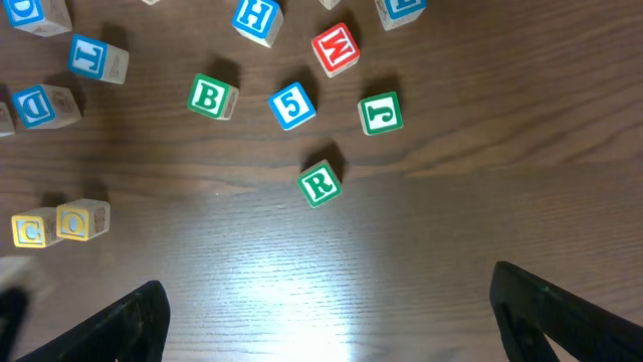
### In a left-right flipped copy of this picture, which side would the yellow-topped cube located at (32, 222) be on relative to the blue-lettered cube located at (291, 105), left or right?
right

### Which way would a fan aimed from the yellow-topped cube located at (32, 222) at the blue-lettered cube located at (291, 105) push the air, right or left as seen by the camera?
right

